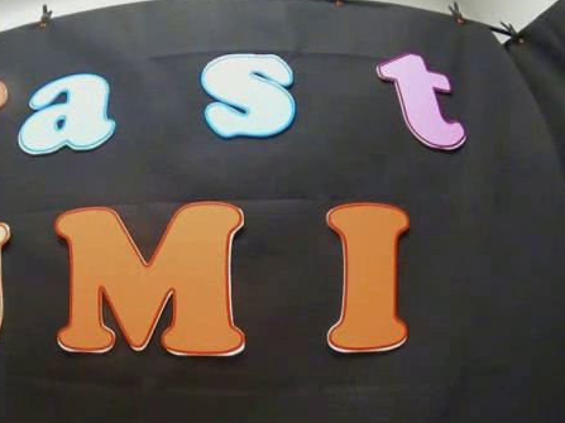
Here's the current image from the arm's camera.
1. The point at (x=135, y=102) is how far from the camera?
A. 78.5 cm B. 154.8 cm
A. 78.5 cm
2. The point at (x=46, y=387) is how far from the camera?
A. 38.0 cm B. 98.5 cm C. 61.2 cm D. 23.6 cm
C. 61.2 cm
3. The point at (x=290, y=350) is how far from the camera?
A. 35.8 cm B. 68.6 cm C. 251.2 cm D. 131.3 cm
B. 68.6 cm
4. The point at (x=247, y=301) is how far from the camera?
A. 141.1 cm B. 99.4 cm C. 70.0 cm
C. 70.0 cm
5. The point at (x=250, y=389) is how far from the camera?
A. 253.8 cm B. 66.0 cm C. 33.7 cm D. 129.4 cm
B. 66.0 cm
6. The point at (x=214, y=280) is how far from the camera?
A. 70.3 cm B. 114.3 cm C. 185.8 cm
A. 70.3 cm
